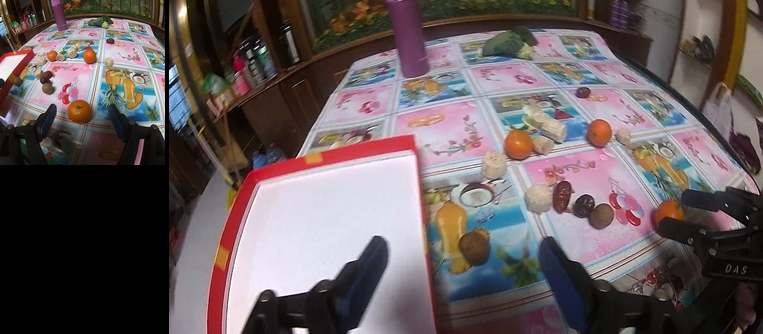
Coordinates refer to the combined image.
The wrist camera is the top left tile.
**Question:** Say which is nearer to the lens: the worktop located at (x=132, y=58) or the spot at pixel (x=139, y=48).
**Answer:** It's the worktop located at (x=132, y=58).

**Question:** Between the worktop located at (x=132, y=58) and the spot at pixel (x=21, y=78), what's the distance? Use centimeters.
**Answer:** 33.1 centimeters

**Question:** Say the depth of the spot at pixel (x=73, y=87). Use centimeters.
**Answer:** It's about 17.1 centimeters away.

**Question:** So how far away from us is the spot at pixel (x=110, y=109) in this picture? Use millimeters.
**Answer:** The camera is 102 millimeters from the spot at pixel (x=110, y=109).

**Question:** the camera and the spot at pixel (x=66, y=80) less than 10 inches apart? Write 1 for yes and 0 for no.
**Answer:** 1

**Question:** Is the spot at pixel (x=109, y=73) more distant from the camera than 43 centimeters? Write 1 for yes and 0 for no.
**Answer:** 0

